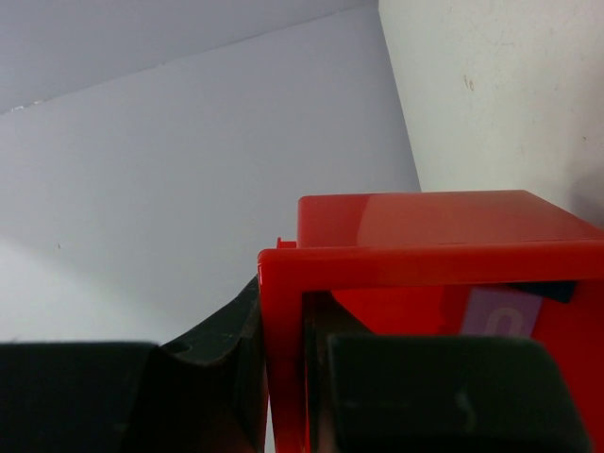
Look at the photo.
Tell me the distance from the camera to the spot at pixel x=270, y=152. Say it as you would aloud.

fifty-eight centimetres

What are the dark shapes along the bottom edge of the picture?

They are parts of the gripper.

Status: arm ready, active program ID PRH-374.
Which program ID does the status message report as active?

The active program ID is PRH-374.

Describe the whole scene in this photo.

A glossy red object with a raised rim fills much of the lower right, with dark gripper parts in front of it along the bottom edge. A pale purple item with a ring-shaped mark and something dark can be seen beneath the rim. Plain pale grey and off-white surfaces make up the background.

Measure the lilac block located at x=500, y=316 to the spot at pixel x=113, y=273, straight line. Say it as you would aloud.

sixty-seven centimetres

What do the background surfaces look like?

Plain, pale grey and off-white

